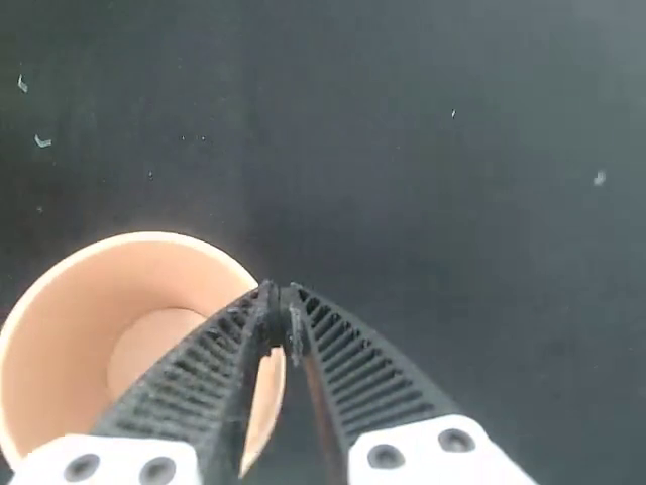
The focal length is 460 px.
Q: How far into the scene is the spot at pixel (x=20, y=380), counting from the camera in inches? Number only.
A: 5.2
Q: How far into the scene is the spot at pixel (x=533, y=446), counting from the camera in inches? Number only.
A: 10.4
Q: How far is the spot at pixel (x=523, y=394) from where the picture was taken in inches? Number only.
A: 10.7
